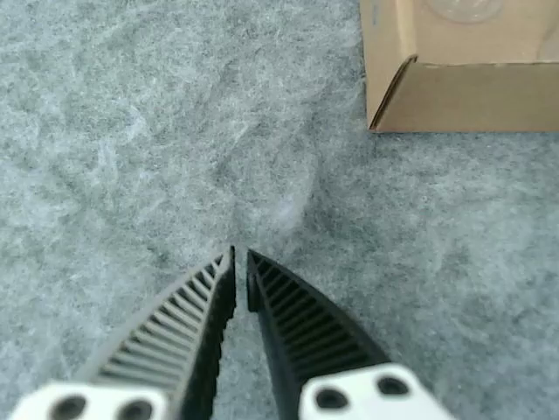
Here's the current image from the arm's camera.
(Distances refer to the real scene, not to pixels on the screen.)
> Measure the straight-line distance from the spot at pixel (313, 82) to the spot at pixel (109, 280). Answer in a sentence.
The distance from the spot at pixel (313, 82) to the spot at pixel (109, 280) is 0.113 m.
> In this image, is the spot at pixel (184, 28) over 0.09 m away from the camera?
Yes
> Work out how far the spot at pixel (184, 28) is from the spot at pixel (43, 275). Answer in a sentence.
Between the spot at pixel (184, 28) and the spot at pixel (43, 275), the distance is 0.118 m.
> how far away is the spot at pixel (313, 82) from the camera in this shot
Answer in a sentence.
The estimated depth of the spot at pixel (313, 82) from the camera is 0.165 m.
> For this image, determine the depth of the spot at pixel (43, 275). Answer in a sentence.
Measured from the camera, the spot at pixel (43, 275) is 0.152 m away.
